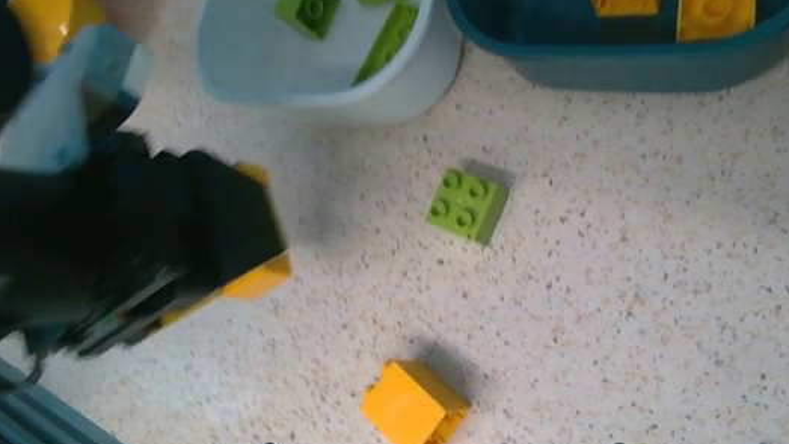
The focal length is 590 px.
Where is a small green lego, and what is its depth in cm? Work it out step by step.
Pixel: (469, 203)
Endpoints: (436, 192), (499, 218)
Span in pixels = sqrt((499 - 436)**2 + (218 - 192)**2) = 68 px
Real span ~ 3.6 cm
Distance from the camera = focal length * real span / span in pixels = 590 * 3.6 / 68 = 31.2 cm
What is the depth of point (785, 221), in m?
0.26
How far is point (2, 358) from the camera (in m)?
0.49
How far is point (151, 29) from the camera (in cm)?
48.1
